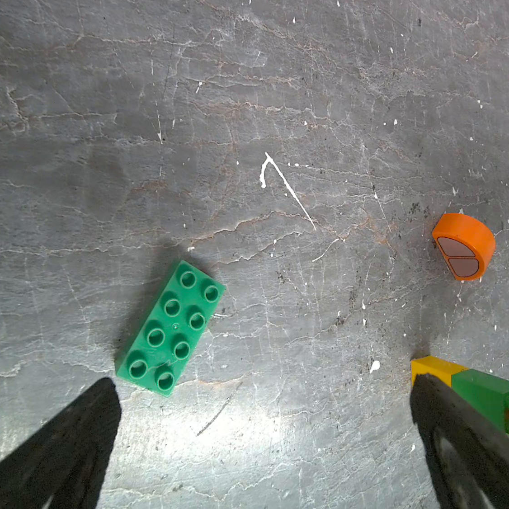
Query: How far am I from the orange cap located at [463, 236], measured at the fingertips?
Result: Around 28.1 cm, I'd say.
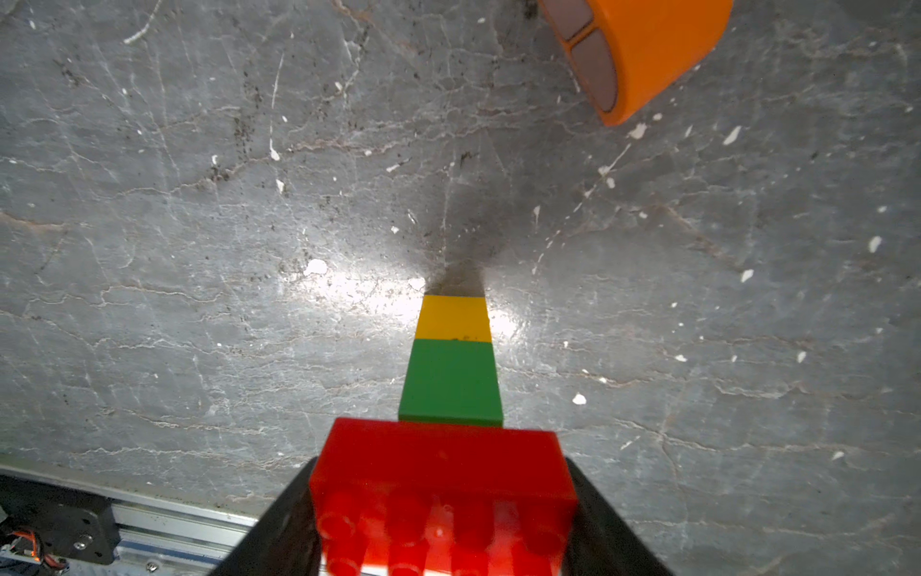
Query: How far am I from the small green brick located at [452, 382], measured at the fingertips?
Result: Around 2.6 cm, I'd say.
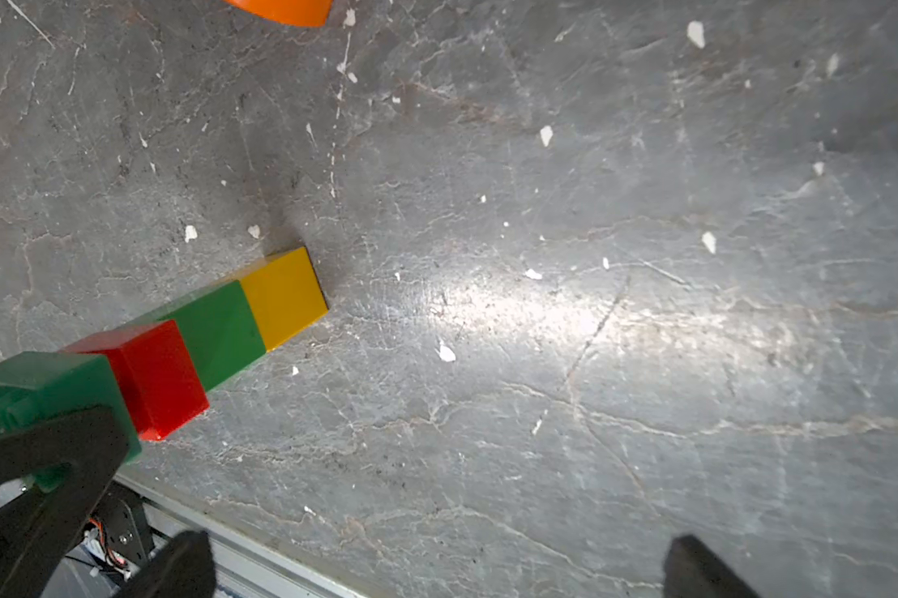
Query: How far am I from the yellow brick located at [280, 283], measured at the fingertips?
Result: Around 16.5 cm, I'd say.
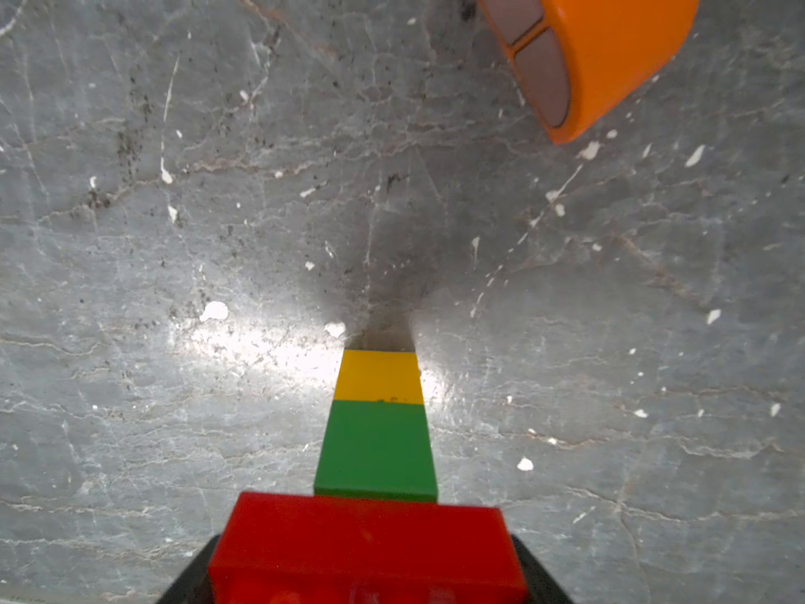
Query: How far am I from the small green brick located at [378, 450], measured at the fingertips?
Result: Around 2.5 cm, I'd say.
